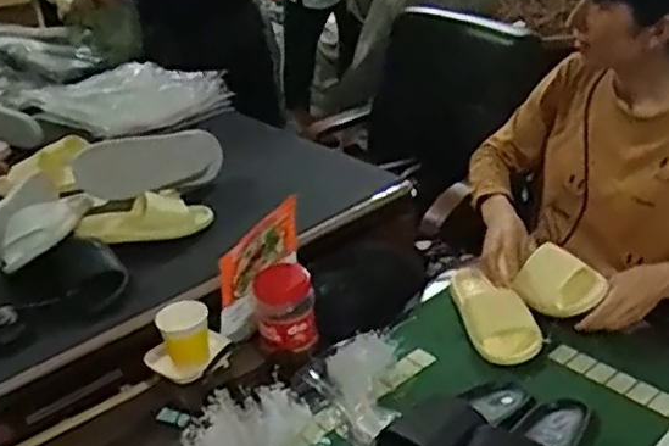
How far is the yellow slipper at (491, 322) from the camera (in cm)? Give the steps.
Edge pixels: (466, 266), (520, 364)
True size across the view ≈ 17.9 cm
Apparent size = sqrt((520 - 466)^2 + (364 - 266)^2) = 112 px
Focal length ≈ 760 px
Distance from the camera = focal length * true size / apparent size = 760 * 17.9 / 112 = 121.5 cm
